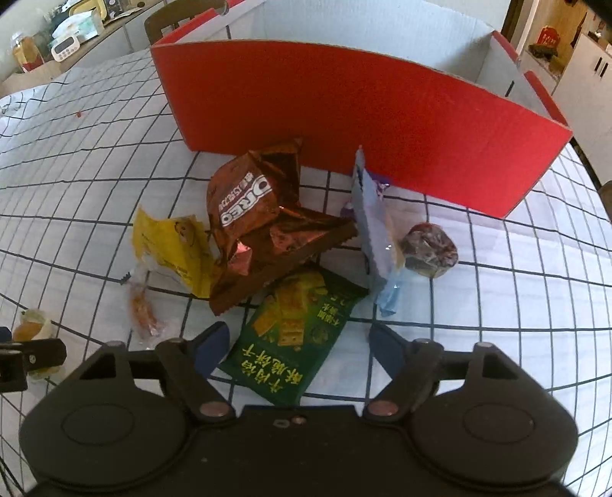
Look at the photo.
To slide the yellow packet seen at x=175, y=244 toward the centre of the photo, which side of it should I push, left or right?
left
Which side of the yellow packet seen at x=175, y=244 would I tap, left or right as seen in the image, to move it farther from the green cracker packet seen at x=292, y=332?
right
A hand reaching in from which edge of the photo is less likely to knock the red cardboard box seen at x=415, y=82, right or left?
left
